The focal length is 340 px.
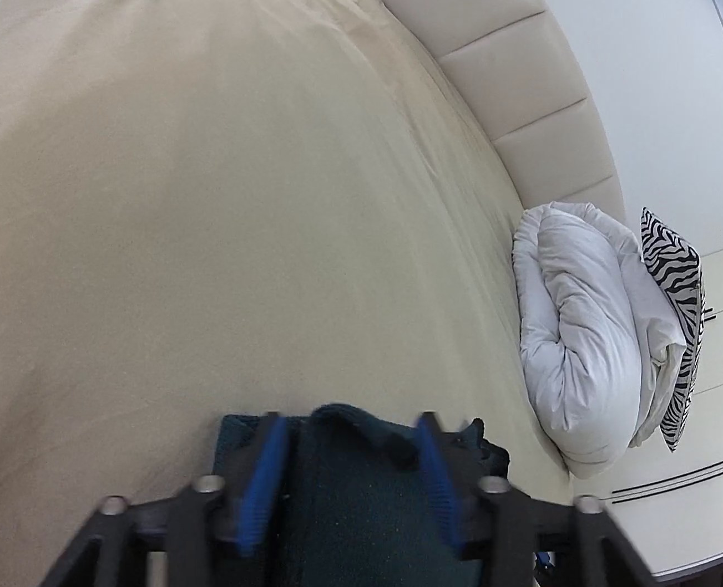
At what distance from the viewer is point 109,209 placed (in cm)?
9.3

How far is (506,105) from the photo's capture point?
1180 mm

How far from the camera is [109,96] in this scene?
98mm

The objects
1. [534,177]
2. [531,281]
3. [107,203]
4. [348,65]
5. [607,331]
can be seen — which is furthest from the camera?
[534,177]

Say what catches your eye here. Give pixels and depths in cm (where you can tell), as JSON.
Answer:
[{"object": "white rolled duvet", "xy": [581, 346], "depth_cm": 49.9}, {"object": "cream bed", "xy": [182, 224], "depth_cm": 11.8}, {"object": "dark teal garment", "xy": [365, 546]}, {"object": "headboard", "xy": [515, 86], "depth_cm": 111.7}]

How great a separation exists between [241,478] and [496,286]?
53.1cm

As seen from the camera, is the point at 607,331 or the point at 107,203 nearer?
the point at 107,203

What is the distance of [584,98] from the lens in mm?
1075

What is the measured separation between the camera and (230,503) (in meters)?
0.06

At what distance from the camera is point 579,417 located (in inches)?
18.22

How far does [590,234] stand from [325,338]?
688 millimetres

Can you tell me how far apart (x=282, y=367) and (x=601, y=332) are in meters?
0.57

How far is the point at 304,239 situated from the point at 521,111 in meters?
1.45

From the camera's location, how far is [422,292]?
27.3 centimetres

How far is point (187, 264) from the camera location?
0.12 meters

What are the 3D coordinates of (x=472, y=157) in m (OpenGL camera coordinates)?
(0.298, 0.371, -0.829)

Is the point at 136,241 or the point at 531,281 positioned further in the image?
the point at 531,281

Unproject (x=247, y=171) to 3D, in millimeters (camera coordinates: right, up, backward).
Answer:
(-56, 62, -155)
